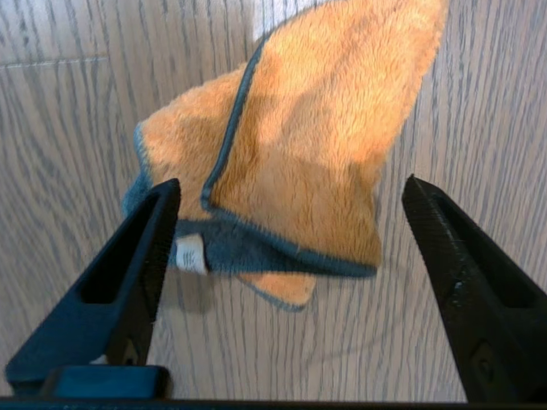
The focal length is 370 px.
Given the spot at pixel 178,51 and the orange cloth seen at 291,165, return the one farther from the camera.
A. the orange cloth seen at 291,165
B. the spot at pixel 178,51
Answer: B. the spot at pixel 178,51
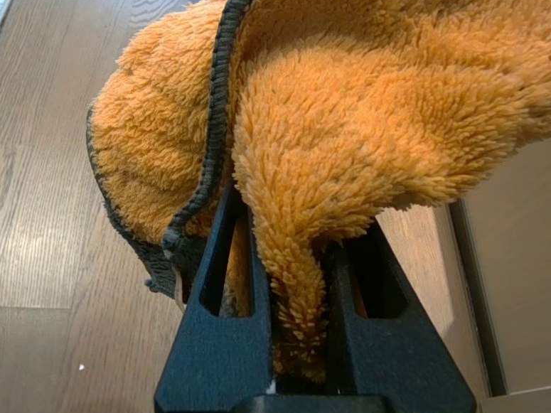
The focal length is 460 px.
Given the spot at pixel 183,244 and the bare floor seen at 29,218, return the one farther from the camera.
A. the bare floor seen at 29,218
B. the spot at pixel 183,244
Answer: A. the bare floor seen at 29,218
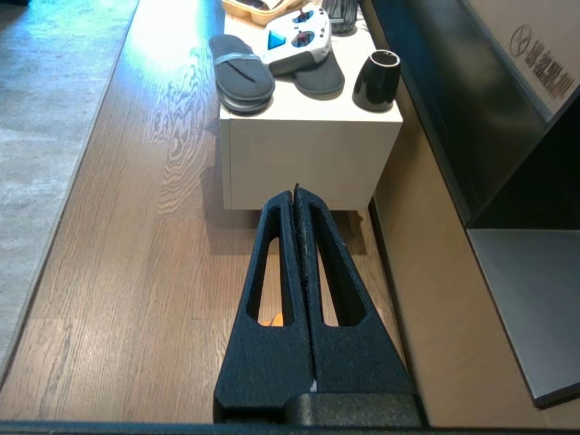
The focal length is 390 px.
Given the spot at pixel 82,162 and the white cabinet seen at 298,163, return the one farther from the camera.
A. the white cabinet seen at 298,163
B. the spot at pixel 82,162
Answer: B. the spot at pixel 82,162
